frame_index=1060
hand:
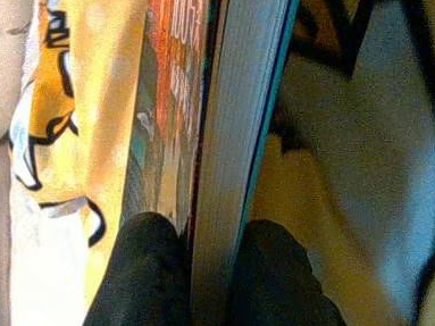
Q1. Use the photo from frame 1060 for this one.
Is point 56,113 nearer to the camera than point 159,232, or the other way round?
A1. Point 159,232.

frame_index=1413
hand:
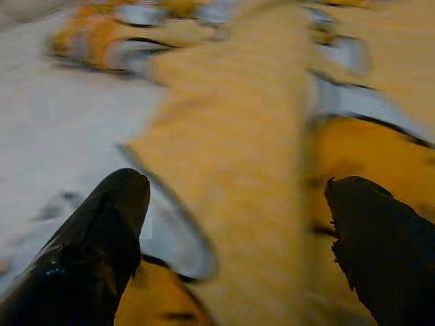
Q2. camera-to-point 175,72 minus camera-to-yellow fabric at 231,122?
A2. 9.0cm.

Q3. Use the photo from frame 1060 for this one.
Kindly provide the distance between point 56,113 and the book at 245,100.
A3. 28.9cm.

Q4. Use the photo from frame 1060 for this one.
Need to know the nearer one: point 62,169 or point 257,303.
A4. Point 257,303.

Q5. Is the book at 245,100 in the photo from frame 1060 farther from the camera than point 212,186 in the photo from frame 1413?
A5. No.

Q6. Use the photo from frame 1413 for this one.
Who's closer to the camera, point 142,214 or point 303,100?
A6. Point 142,214.

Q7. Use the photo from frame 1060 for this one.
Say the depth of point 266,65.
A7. 6.5cm.

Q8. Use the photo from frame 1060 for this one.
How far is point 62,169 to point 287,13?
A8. 27.6cm.

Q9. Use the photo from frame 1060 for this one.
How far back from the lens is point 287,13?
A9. 6.4cm.

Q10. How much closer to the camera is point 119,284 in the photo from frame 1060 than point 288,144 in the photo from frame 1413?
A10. 15.7cm.

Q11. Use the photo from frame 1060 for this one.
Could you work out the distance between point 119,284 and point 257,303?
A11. 2.1cm.

